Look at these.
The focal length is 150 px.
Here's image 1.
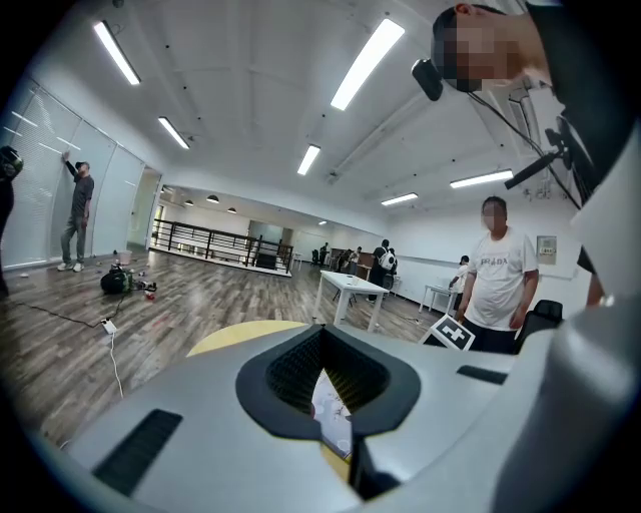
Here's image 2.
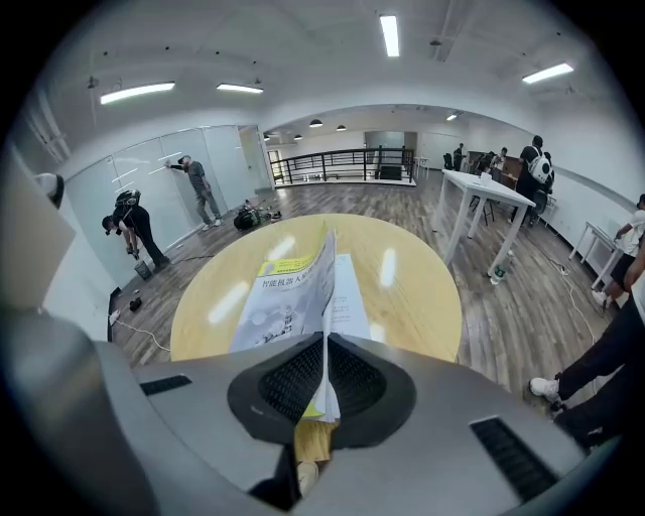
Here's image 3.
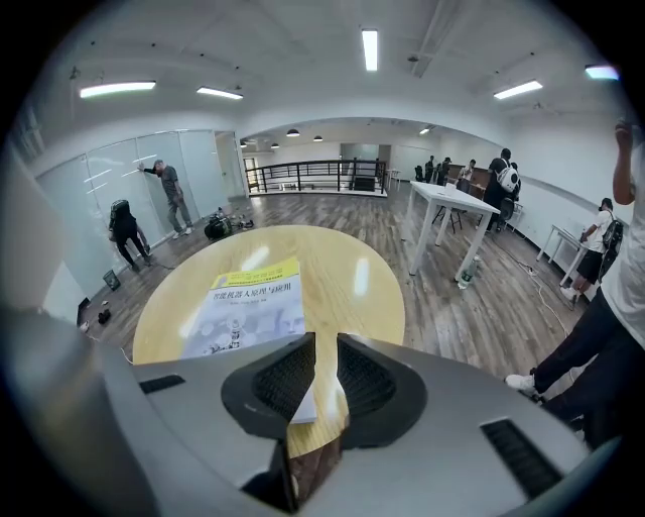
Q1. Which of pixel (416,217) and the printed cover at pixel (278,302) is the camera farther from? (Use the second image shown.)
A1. pixel (416,217)

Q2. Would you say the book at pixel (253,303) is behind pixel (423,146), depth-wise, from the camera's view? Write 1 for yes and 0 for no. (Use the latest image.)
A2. 0

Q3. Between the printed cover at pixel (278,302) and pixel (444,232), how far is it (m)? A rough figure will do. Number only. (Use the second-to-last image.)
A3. 2.2

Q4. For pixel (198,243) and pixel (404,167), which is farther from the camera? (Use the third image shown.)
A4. pixel (404,167)

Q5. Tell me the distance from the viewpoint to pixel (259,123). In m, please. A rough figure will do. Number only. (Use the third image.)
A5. 3.6

